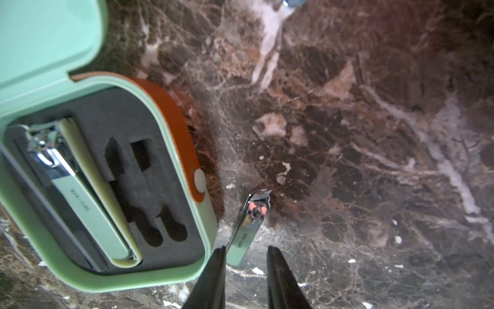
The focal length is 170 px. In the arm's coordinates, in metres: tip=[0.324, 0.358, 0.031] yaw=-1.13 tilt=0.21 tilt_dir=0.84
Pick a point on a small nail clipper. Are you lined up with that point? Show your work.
Small nail clipper: at (248, 227)
Going straight down, the gripper lands at: (247, 244)
Offset right in the image ≈ 0.001 m
Offset up in the image ≈ 0.012 m
Image right, in the arm's axes = (cos(yaw), sin(yaw)) = (cos(-1.13), sin(-1.13)) = (0.427, -0.904)
Image up, in the arm's axes = (-sin(yaw), cos(yaw)) = (0.904, 0.427)
Move = offset right * image right + offset up * image up = 0.001 * (0.427, -0.904) + 0.012 * (0.904, 0.427) = (0.011, 0.004) m
Target = tip + move = (0.324, 0.358) + (0.011, 0.004) = (0.335, 0.362) m
Distance to move = sqrt(0.011^2 + 0.004^2) = 0.012 m
Lined up (within 0.02 m)? 0.012 < 0.02, so yes
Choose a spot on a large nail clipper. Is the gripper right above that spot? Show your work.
Large nail clipper: at (88, 211)
Going straight down, the gripper lands at: (247, 244)
Offset right in the image ≈ -0.086 m
Offset up in the image ≈ 0.023 m
Image right, in the arm's axes = (cos(yaw), sin(yaw)) = (cos(-1.13), sin(-1.13)) = (0.427, -0.904)
Image up, in the arm's axes = (-sin(yaw), cos(yaw)) = (0.904, 0.427)
Move = offset right * image right + offset up * image up = -0.086 * (0.427, -0.904) + 0.023 * (0.904, 0.427) = (-0.016, 0.088) m
Target = tip + move = (0.324, 0.358) + (-0.016, 0.088) = (0.308, 0.446) m
Distance to move = sqrt((-0.016)^2 + 0.088^2) = 0.089 m
Lined up (within 0.02 m)? 0.089 >= 0.02, so no
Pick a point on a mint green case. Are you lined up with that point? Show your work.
Mint green case: at (134, 280)
Going straight down, the gripper lands at: (247, 244)
Offset right in the image ≈ -0.072 m
Offset up in the image ≈ -0.027 m
Image right, in the arm's axes = (cos(yaw), sin(yaw)) = (cos(-1.13), sin(-1.13)) = (0.427, -0.904)
Image up, in the arm's axes = (-sin(yaw), cos(yaw)) = (0.904, 0.427)
Move = offset right * image right + offset up * image up = -0.072 * (0.427, -0.904) + (-0.027) * (0.904, 0.427) = (-0.055, 0.054) m
Target = tip + move = (0.324, 0.358) + (-0.055, 0.054) = (0.269, 0.412) m
Distance to move = sqrt((-0.055)^2 + 0.054^2) = 0.077 m
Lined up (within 0.02 m)? 0.077 >= 0.02, so no
